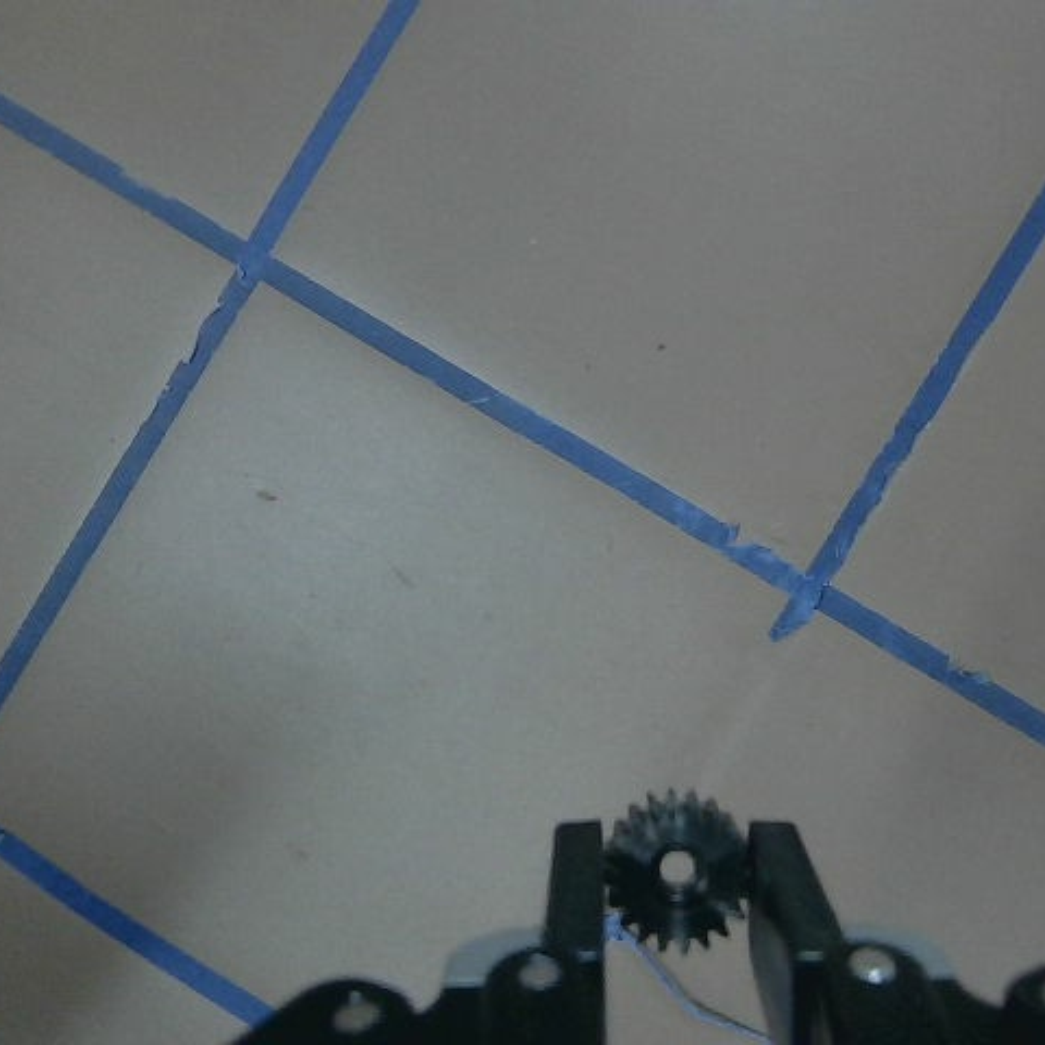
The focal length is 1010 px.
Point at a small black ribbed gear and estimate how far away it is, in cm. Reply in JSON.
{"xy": [675, 913], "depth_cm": 14.3}
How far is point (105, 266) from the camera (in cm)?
38.6
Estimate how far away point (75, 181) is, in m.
0.39
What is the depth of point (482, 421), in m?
0.38
